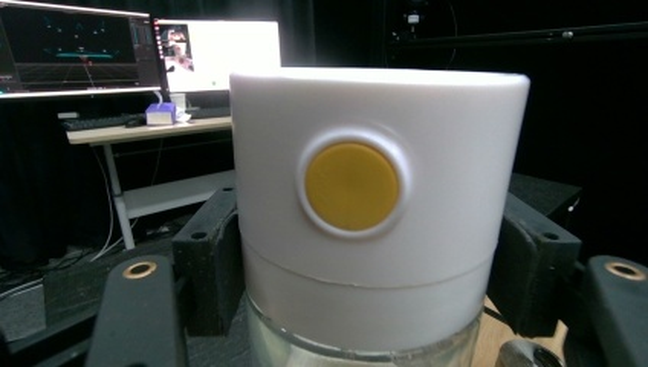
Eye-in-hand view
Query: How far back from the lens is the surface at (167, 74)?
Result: 1.612m
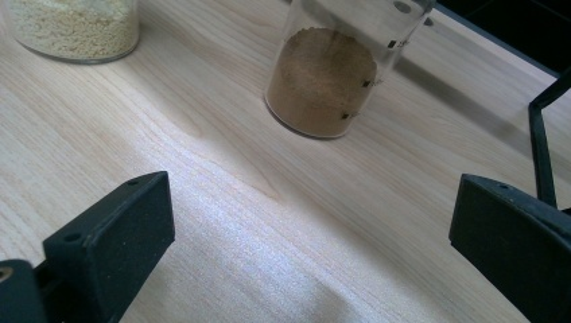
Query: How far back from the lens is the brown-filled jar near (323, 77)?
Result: 0.138m
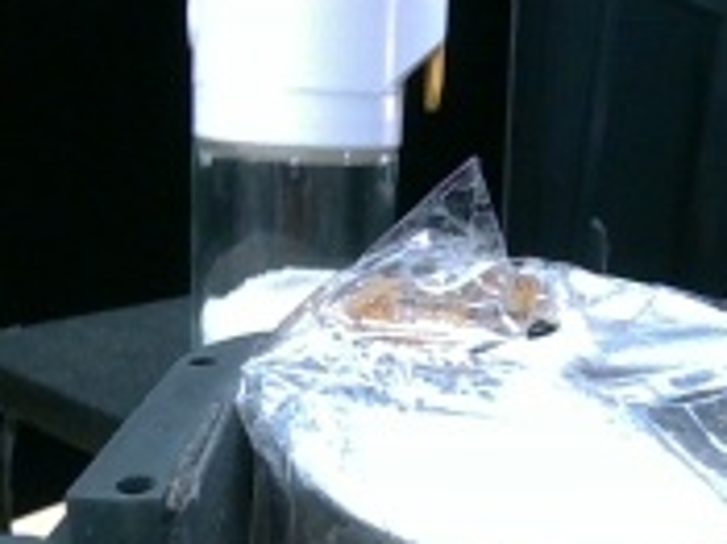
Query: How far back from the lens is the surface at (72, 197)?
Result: 1.375m
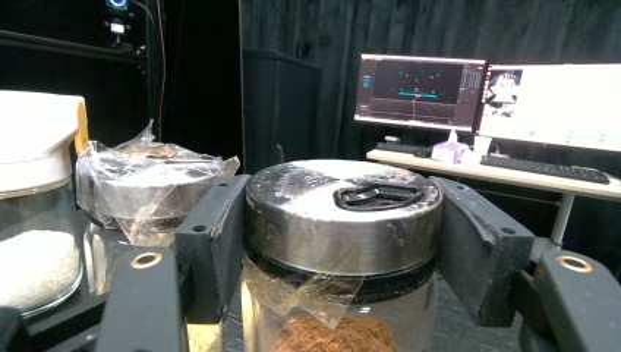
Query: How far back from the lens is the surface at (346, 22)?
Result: 1.935m
